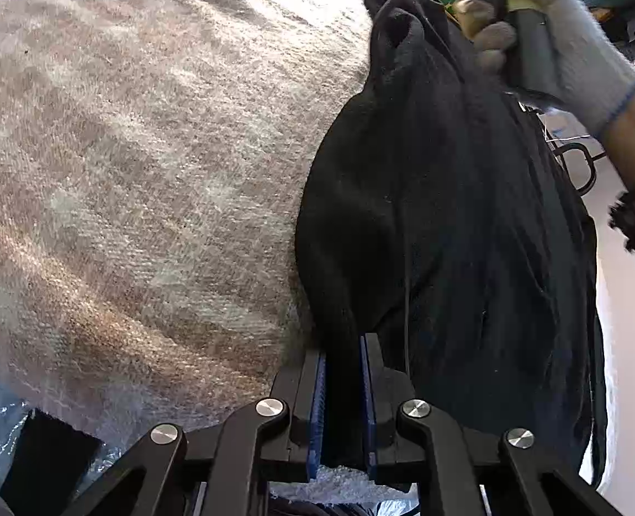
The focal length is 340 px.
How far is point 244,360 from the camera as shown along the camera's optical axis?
0.105 m

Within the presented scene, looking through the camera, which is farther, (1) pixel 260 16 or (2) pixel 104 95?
(1) pixel 260 16

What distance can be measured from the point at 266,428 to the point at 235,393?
32mm

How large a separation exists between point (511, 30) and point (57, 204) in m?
0.272

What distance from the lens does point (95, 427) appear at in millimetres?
76

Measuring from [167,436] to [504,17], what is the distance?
290 mm

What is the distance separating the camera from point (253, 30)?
6.45 inches

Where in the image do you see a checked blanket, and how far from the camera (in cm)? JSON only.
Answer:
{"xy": [120, 156], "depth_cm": 10.3}

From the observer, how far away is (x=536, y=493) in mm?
43

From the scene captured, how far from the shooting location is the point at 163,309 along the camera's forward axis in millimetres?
97

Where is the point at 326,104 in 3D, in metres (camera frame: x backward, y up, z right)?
(-0.171, 0.083, 0.004)

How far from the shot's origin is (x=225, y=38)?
150 millimetres

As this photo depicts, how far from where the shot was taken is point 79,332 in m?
0.079

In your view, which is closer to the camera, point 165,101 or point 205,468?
point 205,468

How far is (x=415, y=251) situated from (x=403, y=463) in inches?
4.37

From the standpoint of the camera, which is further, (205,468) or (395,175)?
(395,175)

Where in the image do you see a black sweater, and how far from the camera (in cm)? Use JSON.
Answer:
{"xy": [441, 216], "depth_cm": 18.4}

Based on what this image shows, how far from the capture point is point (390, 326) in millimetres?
135

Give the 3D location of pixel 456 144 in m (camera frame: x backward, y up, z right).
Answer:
(-0.228, 0.085, 0.102)
